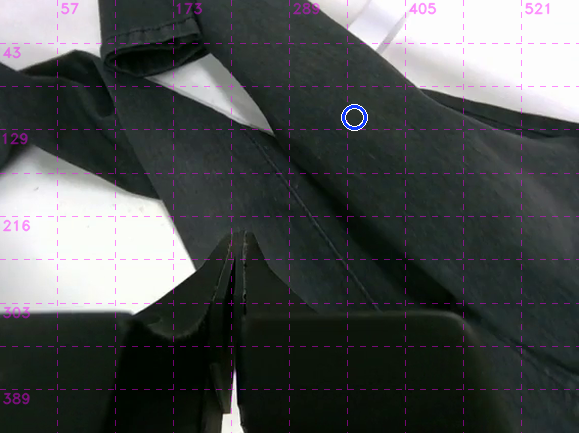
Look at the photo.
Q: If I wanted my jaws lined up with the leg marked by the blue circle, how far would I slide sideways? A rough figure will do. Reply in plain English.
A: Best guess: 7 centimetres right.
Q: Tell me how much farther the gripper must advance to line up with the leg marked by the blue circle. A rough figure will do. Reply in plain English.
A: About 11 centimetres, forward only.
